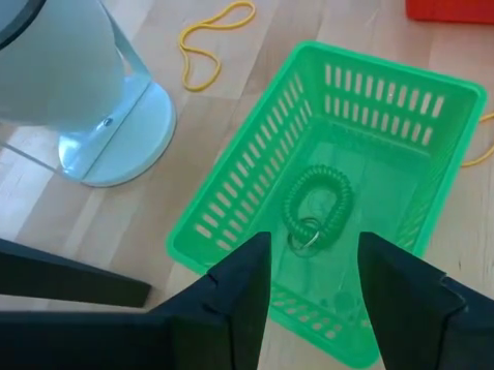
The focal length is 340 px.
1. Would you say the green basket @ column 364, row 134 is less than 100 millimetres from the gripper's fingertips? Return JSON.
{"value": false}
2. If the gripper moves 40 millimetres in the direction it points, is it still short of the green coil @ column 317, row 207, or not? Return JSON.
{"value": true}
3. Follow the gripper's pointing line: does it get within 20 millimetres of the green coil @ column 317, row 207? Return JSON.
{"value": false}
